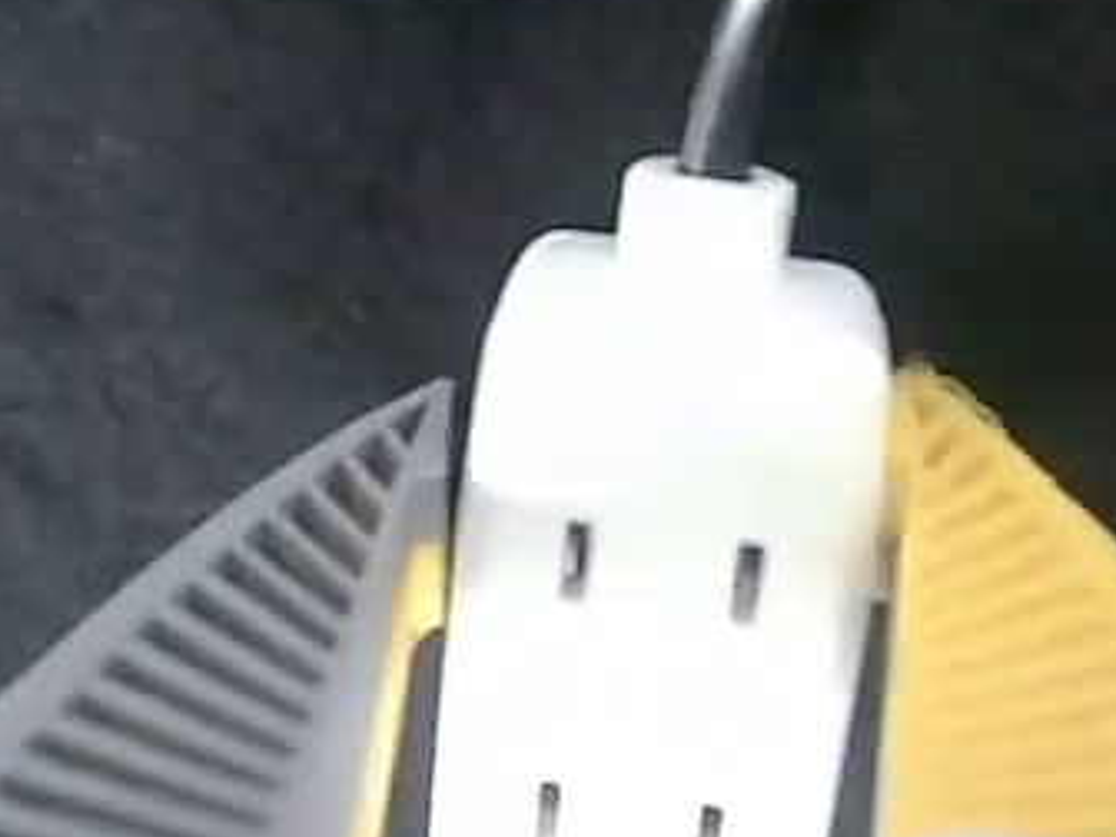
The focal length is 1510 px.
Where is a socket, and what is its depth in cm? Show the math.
Location: (662, 649)
Endpoints: (459, 511), (883, 572)
Size in the image = √((883 - 459)² + (572 - 511)²) = 428 px
True size ≈ 3.0 cm
Distance = focal length · true size / size in the image = 1510 · 3.0 / 428 = 10.6 cm
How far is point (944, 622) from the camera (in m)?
0.096
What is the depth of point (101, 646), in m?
0.094
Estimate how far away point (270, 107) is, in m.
0.122
